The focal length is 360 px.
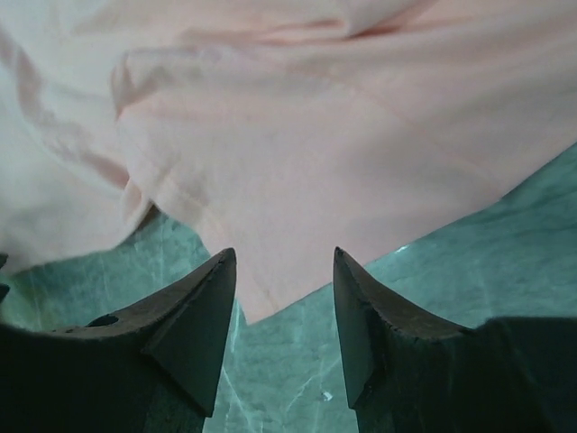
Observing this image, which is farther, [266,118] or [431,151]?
[266,118]

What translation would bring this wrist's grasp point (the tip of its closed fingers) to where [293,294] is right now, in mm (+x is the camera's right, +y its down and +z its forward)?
(4, 36, 94)

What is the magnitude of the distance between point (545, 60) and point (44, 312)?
0.513 metres

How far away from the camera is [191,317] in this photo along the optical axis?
88 mm

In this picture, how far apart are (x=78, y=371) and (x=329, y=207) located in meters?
0.176

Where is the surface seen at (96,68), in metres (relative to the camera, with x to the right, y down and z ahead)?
(-0.158, -0.116, 0.277)

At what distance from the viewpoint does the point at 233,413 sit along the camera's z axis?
0.990ft

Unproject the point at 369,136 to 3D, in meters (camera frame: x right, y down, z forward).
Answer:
(0.040, -0.043, 0.195)

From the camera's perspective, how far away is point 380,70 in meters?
0.184

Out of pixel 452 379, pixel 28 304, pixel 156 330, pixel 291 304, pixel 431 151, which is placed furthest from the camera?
pixel 28 304

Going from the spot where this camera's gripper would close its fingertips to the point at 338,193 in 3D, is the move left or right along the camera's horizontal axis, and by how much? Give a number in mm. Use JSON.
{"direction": "right", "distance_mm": 31}

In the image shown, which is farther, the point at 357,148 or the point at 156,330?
the point at 357,148

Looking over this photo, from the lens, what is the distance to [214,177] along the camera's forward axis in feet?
0.818

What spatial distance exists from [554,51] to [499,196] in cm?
6.6

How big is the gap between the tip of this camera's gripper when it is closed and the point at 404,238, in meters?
0.084

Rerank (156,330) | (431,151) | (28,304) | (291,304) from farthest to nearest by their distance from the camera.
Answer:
1. (28,304)
2. (291,304)
3. (431,151)
4. (156,330)

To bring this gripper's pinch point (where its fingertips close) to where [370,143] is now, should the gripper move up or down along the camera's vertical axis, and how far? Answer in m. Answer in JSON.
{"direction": "up", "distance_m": 0.057}

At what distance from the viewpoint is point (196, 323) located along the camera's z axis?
3.69 inches

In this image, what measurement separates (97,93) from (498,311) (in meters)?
0.320

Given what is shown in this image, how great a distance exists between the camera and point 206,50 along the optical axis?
22.8cm

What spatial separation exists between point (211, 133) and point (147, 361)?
7.82 inches

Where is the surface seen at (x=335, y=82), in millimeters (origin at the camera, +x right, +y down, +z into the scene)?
(22, -73, 196)

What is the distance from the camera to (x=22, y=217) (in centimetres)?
38.1

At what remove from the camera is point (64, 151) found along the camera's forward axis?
1.050 feet

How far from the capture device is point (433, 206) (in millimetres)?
188

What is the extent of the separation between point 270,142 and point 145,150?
0.113 metres

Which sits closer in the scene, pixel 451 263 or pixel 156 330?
pixel 156 330
